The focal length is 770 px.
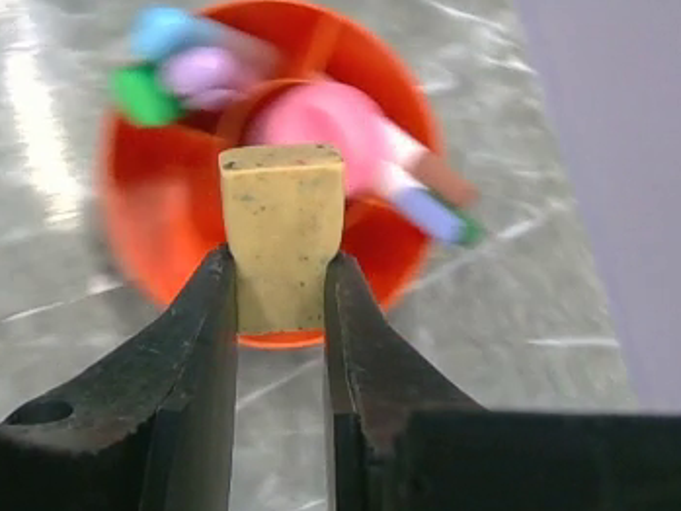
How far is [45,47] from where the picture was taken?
14.78 inches

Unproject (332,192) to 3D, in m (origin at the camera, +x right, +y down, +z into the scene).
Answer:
(-0.002, -0.012, 0.140)

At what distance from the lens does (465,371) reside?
0.451 metres

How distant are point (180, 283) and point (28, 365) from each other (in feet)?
0.271

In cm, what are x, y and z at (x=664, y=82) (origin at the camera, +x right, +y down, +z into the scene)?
(17.2, -9.2, 40.5)

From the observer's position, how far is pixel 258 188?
0.139 m

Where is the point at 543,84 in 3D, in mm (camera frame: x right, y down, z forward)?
(127, -108, 479)

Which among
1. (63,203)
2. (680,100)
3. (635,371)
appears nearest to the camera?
(63,203)

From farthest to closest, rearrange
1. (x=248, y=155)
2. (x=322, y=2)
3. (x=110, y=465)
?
(x=322, y=2)
(x=248, y=155)
(x=110, y=465)

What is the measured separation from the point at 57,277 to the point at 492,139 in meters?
0.263

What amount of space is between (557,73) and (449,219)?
0.657ft

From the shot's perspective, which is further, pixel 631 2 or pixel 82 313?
pixel 631 2

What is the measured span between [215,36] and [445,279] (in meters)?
0.213

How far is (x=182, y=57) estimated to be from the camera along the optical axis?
0.868 ft

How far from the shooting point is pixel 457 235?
31.9 cm

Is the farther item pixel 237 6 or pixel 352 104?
pixel 237 6

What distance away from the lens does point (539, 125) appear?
0.480 m

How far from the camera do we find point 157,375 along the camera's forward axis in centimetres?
8.8

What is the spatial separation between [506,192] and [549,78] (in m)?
0.078

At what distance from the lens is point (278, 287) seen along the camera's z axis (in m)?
0.148

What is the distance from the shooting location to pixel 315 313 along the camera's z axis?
0.495 ft

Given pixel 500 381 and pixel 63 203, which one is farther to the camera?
pixel 500 381

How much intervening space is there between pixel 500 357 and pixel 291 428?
13.2cm
